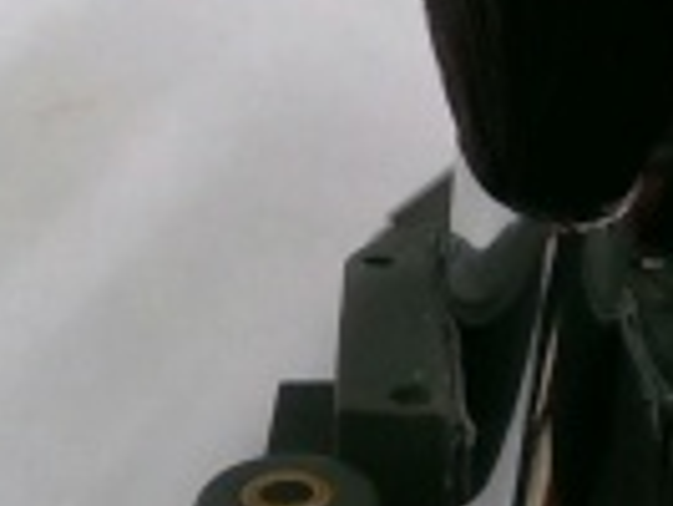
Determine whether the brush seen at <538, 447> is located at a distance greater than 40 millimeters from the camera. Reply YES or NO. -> YES
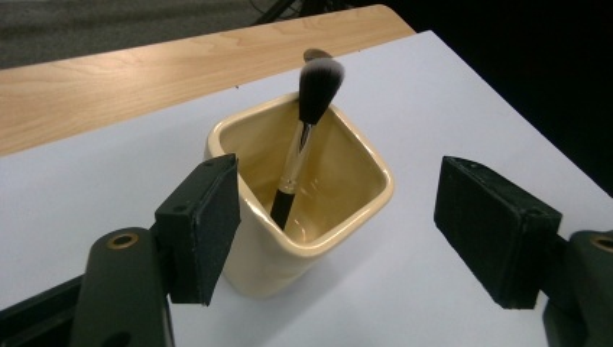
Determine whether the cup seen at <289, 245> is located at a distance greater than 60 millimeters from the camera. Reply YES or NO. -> YES
